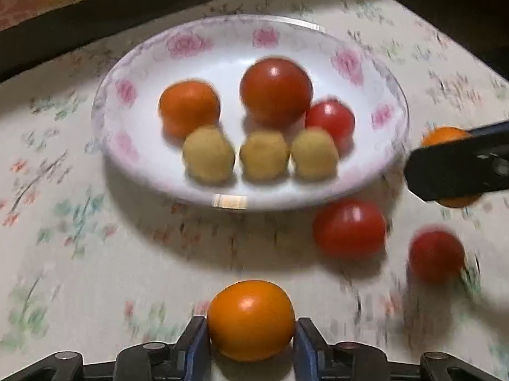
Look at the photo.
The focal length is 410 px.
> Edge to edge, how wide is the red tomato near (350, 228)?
roughly 3.5 centimetres
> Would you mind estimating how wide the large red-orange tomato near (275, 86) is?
Approximately 4.2 centimetres.
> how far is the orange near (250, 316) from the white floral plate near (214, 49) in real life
Around 21.8 centimetres.
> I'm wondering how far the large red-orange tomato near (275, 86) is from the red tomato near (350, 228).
My estimate is 9.4 centimetres.
